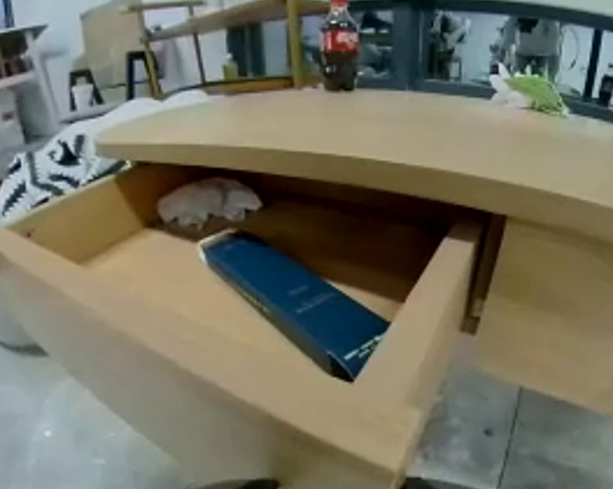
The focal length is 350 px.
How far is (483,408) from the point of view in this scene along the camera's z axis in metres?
0.487

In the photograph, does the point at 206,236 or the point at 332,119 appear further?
the point at 206,236

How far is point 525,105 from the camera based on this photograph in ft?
1.422

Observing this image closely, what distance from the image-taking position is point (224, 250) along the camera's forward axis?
26.9 cm

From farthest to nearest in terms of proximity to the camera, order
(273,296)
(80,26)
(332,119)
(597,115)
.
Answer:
(80,26) > (597,115) > (332,119) > (273,296)

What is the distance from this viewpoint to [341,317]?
180 millimetres

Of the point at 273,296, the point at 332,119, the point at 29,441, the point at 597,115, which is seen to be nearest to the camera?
the point at 273,296

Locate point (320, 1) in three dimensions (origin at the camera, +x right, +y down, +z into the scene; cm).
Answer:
(2.7, -68.3, 91.7)

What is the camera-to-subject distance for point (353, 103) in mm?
402

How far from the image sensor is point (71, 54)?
2.072 metres

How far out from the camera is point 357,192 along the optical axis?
13.65 inches

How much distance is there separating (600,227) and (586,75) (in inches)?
65.51

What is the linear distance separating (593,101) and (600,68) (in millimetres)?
187

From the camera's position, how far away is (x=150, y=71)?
47.96 inches

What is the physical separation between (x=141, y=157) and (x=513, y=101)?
0.465 m

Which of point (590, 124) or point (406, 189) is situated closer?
point (406, 189)

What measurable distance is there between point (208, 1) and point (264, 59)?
43.7 centimetres

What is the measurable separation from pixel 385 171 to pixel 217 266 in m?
0.150

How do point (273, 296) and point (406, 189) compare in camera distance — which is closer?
point (406, 189)

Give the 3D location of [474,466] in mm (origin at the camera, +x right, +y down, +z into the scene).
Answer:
(237, 313, 404)

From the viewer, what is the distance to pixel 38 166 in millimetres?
808

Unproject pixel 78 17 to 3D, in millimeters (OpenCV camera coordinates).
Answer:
(-1419, -1442, 1878)

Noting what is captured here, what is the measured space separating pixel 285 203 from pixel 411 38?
1.196 m
